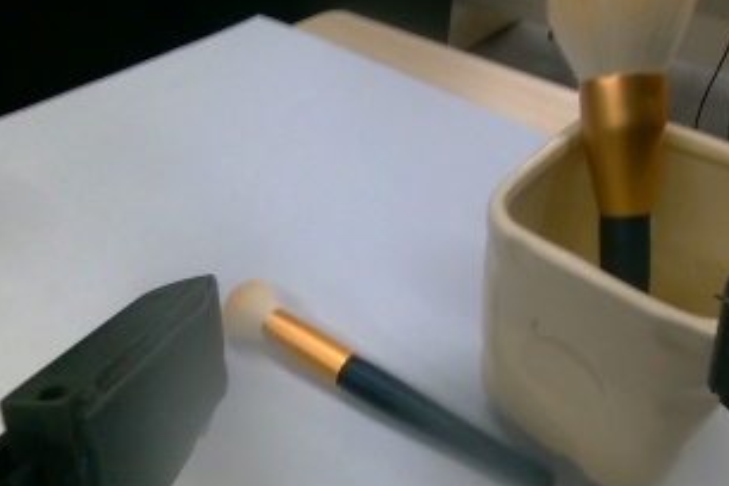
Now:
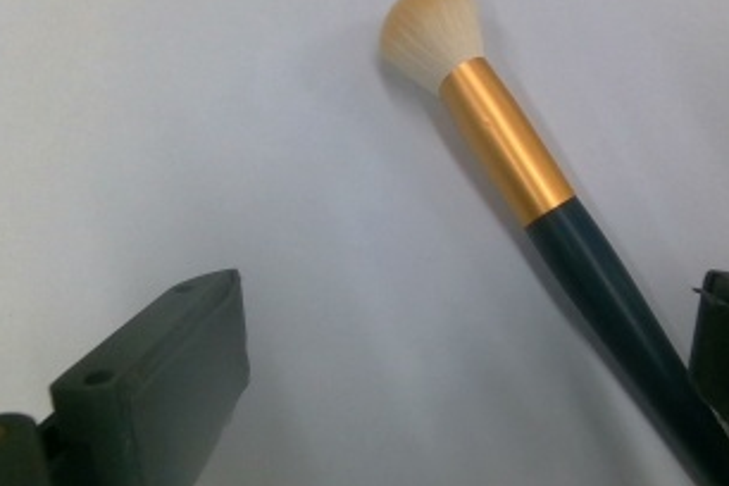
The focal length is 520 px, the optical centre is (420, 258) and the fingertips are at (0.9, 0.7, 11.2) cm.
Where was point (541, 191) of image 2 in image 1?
[334, 358]
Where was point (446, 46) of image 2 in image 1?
[256, 309]
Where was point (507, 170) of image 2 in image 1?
[312, 357]
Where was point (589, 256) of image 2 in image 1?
[374, 379]
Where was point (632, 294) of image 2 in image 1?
[412, 391]
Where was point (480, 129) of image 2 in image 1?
[289, 343]
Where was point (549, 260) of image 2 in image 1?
[356, 394]
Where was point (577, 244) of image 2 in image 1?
[364, 376]
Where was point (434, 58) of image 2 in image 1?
[252, 318]
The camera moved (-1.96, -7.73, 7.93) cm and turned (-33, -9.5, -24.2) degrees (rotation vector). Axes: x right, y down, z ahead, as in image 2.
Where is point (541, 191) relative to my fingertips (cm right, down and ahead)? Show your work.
Same point in image 1: (334, 358)
Lens distortion: small
Without the rotation = (334, 358) rotated by (33, 9.5, 24.2) degrees = (449, 27)
Disparity in y = 27 - 191 = -164 px
Pixels from centre = 27 - 258 = -231 px
Depth = (focal length * move down - pixels from centre * move ahead) / disparity = (520 * (-7.73) - (-231) * 7.93) / (-164) = (-4019.6 - (-1831.83)) / (-164) = -2187.77 / (-164) = 13.3 cm
Right of the camera = (x - centre x) * depth / focal length = (541 - 420) * 13.3 / 520 = 3.1 cm
Down from the camera = (y - centre y) * depth / focal length = (191 - 258) * 13.3 / 520 = -1.7 cm
From the fingertips = (right, down, depth) - fingertips = (3.1, -1.7, 13.3) - (0.9, 0.7, 11.2) = (2.2, -2.4, 2.1) cm
Between the fingers? no
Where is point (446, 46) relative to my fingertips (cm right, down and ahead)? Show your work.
Same point in image 1: (256, 309)
Lens distortion: small
Without the rotation = (256, 309) rotated by (33, 9.5, 24.2) degrees = (391, -64)
Disparity in y = -64 - 46 = -110 px
Pixels from centre = -64 - 258 = -322 px
Depth = (focal length * move down - pixels from centre * move ahead) / disparity = (520 * (-7.73) - (-322) * 7.93) / (-110) = (-4019.6 - (-2553.46)) / (-110) = -1466.14 / (-110) = 13.3 cm
Right of the camera = (x - centre x) * depth / focal length = (446 - 420) * 13.3 / 520 = 0.7 cm
Down from the camera = (y - centre y) * depth / focal length = (46 - 258) * 13.3 / 520 = -5.4 cm
From the fingertips = (right, down, depth) - fingertips = (0.7, -5.4, 13.3) - (0.9, 0.7, 11.2) = (-0.2, -6.1, 2.1) cm
Between the fingers? no
